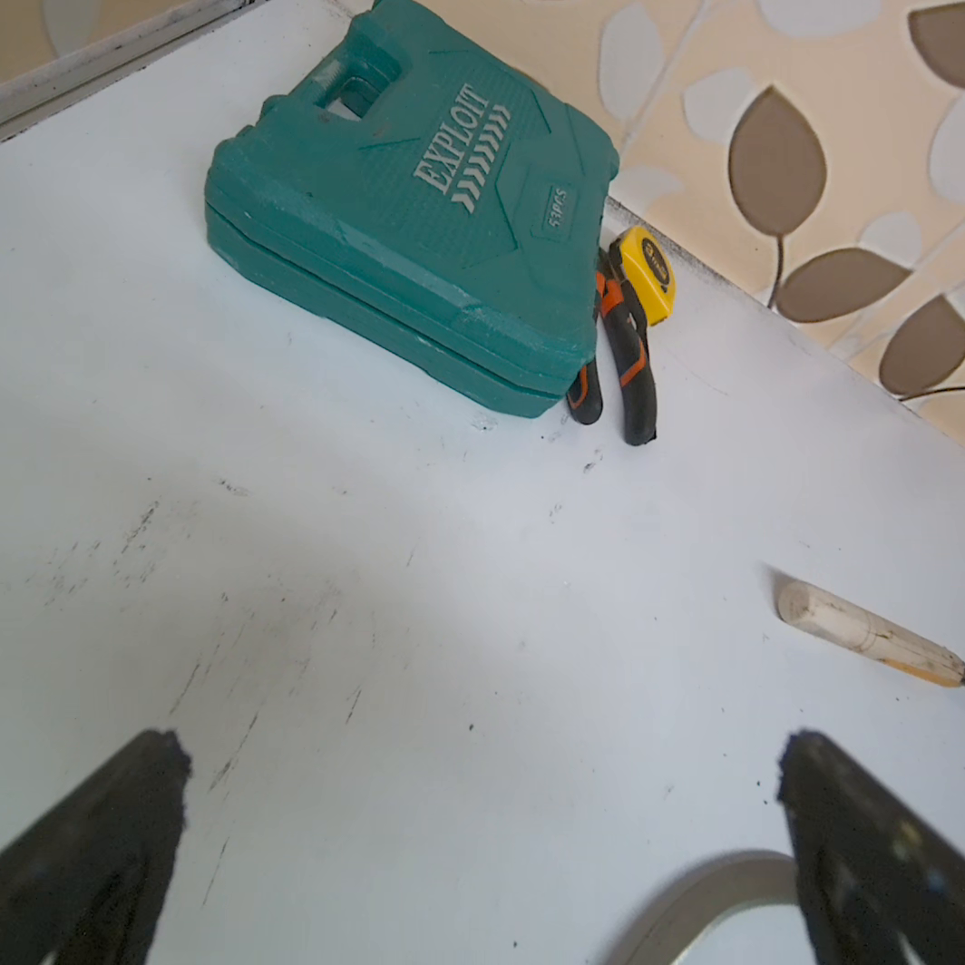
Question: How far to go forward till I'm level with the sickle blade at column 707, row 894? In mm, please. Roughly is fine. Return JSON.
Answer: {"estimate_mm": 72}

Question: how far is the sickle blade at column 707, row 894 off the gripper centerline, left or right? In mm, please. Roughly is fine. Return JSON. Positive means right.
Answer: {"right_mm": 88}

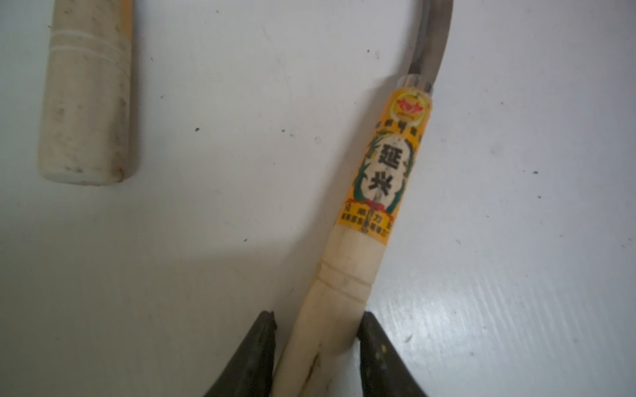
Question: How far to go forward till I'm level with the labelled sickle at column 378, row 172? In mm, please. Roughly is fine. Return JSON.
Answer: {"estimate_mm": 22}

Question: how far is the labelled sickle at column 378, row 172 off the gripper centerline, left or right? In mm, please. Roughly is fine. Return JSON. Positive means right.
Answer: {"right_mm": 25}

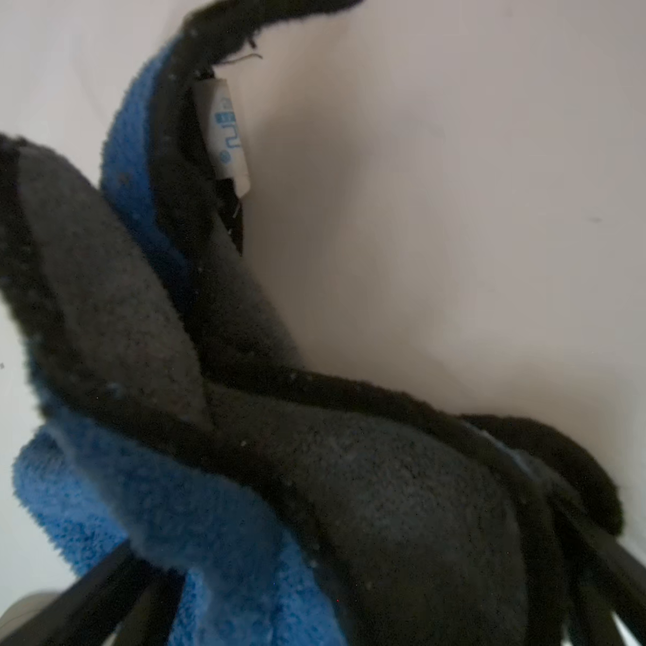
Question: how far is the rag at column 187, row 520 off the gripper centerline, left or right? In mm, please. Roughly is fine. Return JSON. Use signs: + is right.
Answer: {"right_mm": -29}

